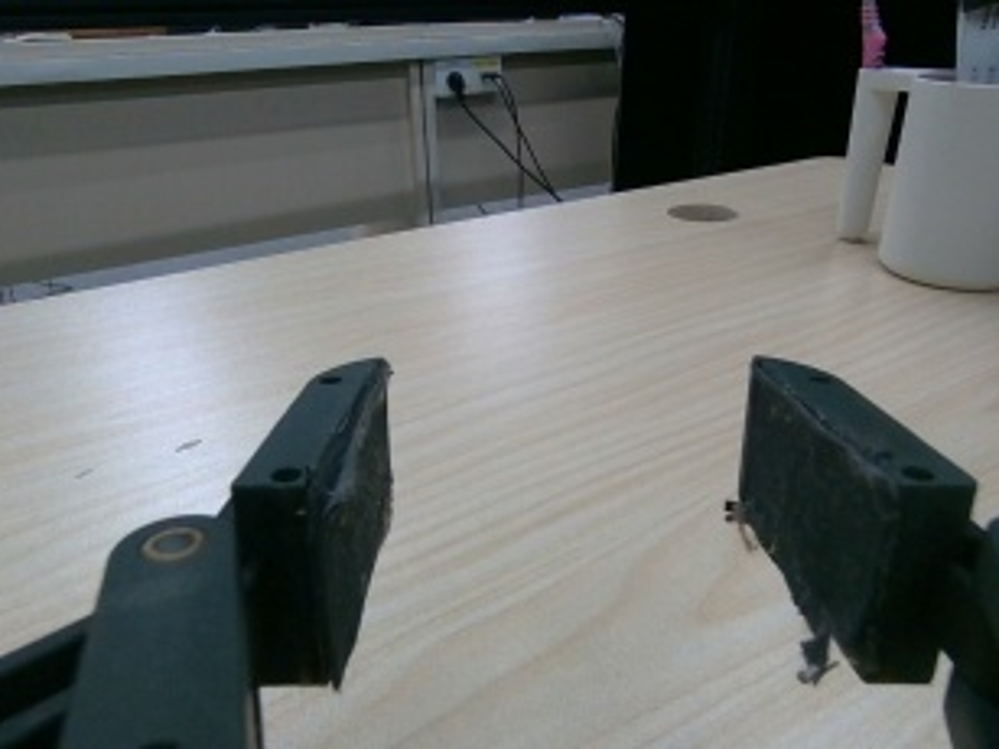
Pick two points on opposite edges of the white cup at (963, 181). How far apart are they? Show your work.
Physical span ≈ 9.3 cm
Opposite edges: (949, 284), (976, 87)
Span in pixels = √((976 - 949)² + (284 - 87)²) = 199 px
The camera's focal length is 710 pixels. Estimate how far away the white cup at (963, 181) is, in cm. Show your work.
Distance from the camera = focal length · physical span / span in pixels = 710 · 9.3 / 199 = 33.2 cm
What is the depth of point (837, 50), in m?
1.103
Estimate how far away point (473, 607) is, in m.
0.176
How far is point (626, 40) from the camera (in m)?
1.394
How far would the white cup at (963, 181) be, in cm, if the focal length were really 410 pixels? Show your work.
Distance from the camera = focal length · physical span / span in pixels = 410 · 9.3 / 199 = 19.2 cm
